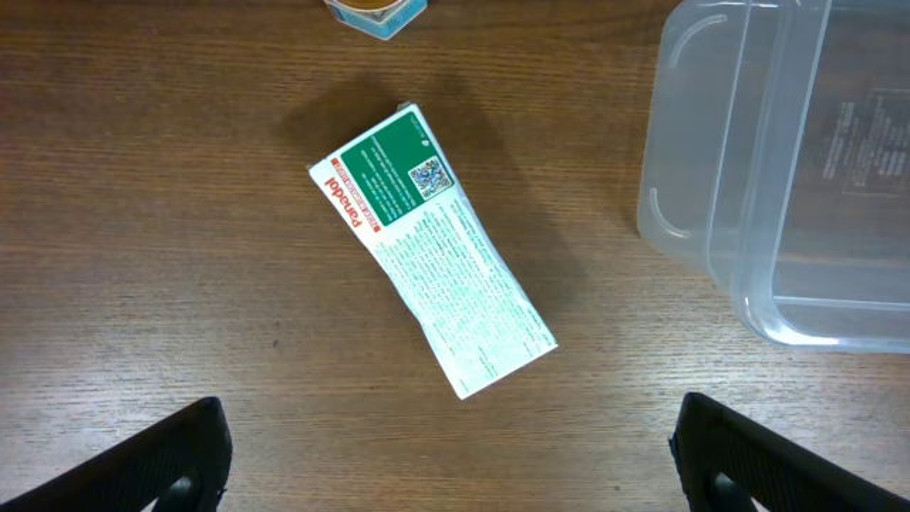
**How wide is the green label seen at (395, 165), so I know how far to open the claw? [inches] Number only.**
1.3

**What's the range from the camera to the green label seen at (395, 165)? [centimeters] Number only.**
18.5

